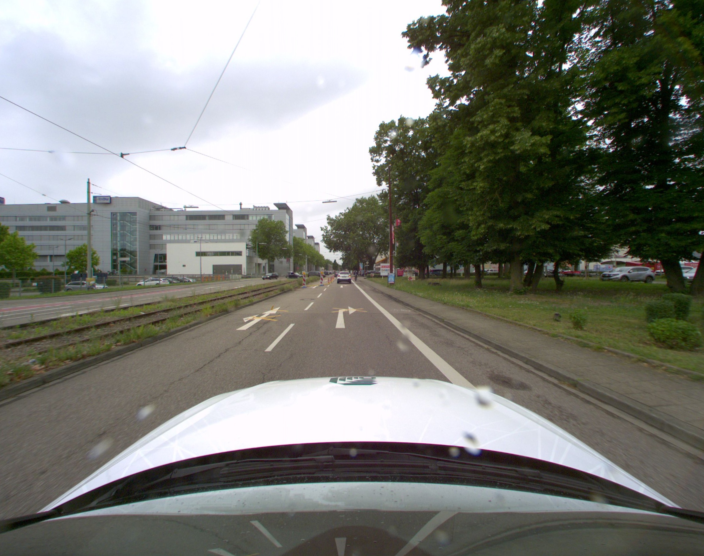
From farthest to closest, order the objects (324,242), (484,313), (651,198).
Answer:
(324,242), (651,198), (484,313)

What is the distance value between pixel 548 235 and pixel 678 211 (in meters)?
4.87

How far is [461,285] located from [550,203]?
860cm

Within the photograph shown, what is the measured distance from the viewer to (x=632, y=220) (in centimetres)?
1386

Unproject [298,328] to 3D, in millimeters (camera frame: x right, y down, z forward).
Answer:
(-1496, 1378, 7978)

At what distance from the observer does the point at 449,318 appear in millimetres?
8907

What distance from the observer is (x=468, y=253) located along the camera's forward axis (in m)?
18.3

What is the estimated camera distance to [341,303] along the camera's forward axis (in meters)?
14.1

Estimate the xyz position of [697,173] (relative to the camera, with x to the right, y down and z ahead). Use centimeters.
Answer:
(1599, -482, 1325)

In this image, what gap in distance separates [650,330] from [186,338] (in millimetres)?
9783

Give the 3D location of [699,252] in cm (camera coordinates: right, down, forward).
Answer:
(1447, -106, 1203)

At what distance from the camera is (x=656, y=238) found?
13.1m

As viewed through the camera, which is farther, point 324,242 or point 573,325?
point 324,242

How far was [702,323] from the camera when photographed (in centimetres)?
604

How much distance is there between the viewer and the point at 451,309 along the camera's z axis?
1078 centimetres

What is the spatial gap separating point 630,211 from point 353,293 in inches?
634

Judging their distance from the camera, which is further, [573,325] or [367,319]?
[367,319]

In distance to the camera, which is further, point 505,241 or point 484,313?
point 505,241

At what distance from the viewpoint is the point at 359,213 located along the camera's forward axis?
7237 centimetres

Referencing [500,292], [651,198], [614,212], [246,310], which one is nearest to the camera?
[246,310]

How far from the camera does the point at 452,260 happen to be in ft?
67.4

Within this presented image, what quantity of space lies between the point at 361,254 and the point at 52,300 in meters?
58.3

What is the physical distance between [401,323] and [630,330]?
5409 millimetres
